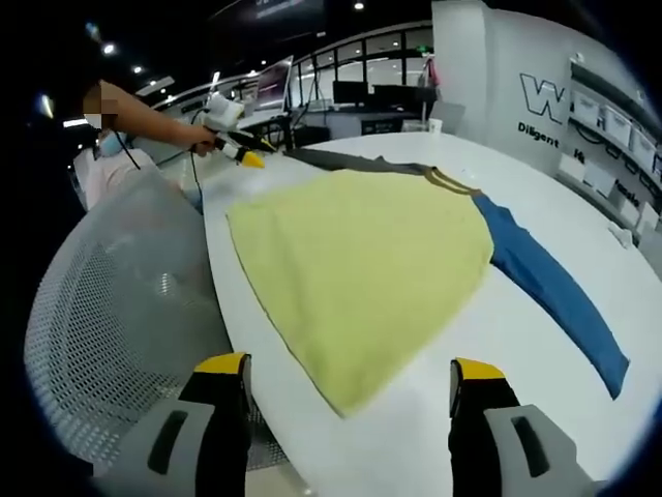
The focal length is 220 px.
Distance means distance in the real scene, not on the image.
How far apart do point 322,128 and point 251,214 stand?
8.418ft

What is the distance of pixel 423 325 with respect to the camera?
17.9 cm

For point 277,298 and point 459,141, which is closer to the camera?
point 277,298

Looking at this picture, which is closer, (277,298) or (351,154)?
(277,298)

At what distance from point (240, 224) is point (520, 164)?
107.6 cm

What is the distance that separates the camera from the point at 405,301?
7.87 inches

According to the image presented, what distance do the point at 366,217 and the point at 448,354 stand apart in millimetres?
215

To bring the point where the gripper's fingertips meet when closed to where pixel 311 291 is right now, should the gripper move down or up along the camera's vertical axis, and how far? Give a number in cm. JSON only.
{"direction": "up", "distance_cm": 2.3}

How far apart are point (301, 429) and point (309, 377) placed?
0.142ft

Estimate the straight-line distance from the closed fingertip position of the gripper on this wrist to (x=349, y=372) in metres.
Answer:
0.041

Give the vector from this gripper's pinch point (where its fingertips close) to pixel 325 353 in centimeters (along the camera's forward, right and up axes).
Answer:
(3.7, -2.6, -2.1)

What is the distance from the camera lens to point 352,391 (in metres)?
0.141

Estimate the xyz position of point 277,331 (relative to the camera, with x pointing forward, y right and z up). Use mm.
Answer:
(183, -59, -66)

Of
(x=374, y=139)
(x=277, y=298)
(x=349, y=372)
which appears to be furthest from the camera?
(x=374, y=139)

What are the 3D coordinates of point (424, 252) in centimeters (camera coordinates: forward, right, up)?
(25.1, 9.8, 0.8)

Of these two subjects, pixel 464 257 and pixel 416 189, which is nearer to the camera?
pixel 464 257

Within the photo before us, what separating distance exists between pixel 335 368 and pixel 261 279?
12.9 cm

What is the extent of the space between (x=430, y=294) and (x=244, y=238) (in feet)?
0.822

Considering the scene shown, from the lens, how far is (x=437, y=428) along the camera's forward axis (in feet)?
0.366

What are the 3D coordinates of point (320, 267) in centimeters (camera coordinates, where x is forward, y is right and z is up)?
(23.9, -2.5, -1.0)

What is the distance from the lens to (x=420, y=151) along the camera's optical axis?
0.614 metres

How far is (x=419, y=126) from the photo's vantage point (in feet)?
6.687

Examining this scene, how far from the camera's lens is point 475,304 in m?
0.191

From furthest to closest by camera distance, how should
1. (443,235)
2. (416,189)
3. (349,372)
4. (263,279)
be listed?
1. (416,189)
2. (443,235)
3. (263,279)
4. (349,372)

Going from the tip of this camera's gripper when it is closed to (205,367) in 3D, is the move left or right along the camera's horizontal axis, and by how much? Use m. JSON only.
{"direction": "left", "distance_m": 0.076}

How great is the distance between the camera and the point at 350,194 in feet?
1.204

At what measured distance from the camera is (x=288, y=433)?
4.55 inches
